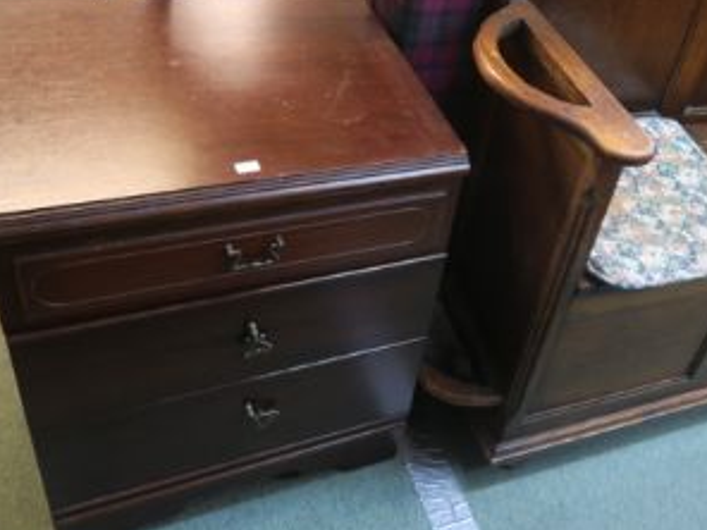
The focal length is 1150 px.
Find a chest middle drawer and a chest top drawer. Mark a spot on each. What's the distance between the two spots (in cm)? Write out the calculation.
Chest middle drawer: pixel (220, 340), depth ≈ 159.2 cm
Chest top drawer: pixel (211, 256), depth ≈ 147.2 cm
Offset across the image ≈ 12.2 cm
Depth offset = 159.2 − 147.2 = 12.0 cm
Total distance = √(offset across the image² + depth offset²) = √(12.2² + 12.0²) = 17.1 cm
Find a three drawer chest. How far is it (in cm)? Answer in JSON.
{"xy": [204, 237], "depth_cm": 144.5}
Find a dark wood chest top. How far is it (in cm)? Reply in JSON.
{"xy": [185, 99], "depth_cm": 152.9}
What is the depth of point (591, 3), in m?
1.96
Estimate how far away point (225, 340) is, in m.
1.60
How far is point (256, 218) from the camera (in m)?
1.47
